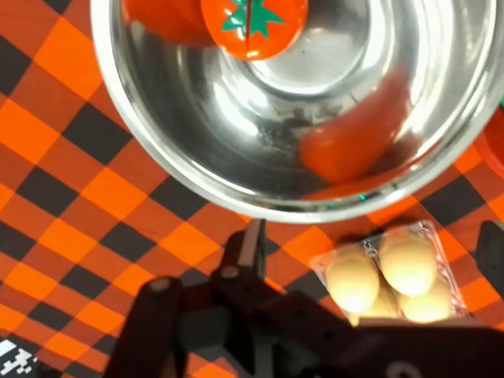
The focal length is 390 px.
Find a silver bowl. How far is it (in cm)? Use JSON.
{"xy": [305, 135], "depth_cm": 26.5}
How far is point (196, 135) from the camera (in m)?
0.234
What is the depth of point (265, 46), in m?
0.210
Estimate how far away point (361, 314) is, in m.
0.331
